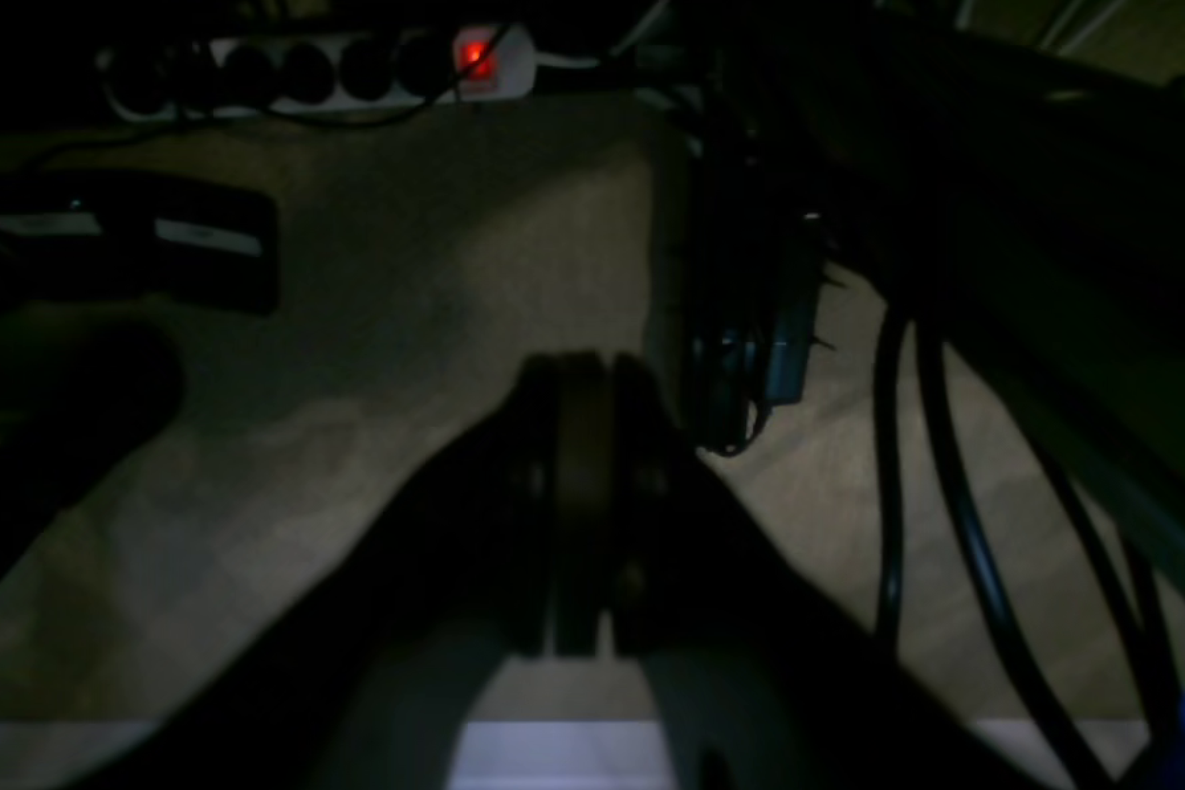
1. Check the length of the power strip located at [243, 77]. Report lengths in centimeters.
31.4 cm
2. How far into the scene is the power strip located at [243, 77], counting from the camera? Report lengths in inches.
20.1 in
